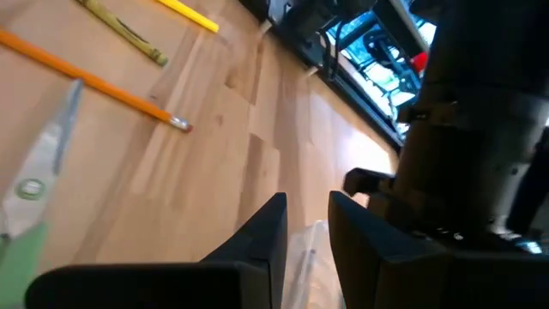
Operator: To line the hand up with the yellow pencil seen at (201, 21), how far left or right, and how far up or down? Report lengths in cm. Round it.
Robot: left by 10, up by 9
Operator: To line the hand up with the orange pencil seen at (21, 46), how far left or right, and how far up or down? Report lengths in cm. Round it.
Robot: left by 17, up by 6
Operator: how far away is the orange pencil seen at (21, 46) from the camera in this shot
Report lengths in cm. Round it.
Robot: 17
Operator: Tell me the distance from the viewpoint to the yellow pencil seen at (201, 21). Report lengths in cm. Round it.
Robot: 31
